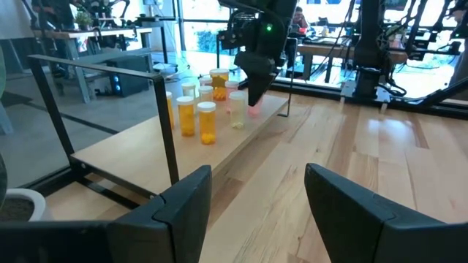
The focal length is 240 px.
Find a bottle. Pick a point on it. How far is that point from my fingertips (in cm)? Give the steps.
Where the fingertips would meet: pixel (258, 175), depth ≈ 11.0 cm
Bottle: pixel (207, 107), depth ≈ 35.1 cm
Ahead = object depth − fingertip depth = 35.1 − 11.0 = 24.1 cm
Right of the fingertips ≈ -5.3 cm
Down from the fingertips ≈ -5.9 cm
Total distance = √(ahead² + right² + down²) = √(24.1² + (-5.3)² + (-5.9)²) = 25.4 cm
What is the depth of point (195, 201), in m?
0.079
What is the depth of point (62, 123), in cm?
26.0
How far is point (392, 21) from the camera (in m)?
0.616
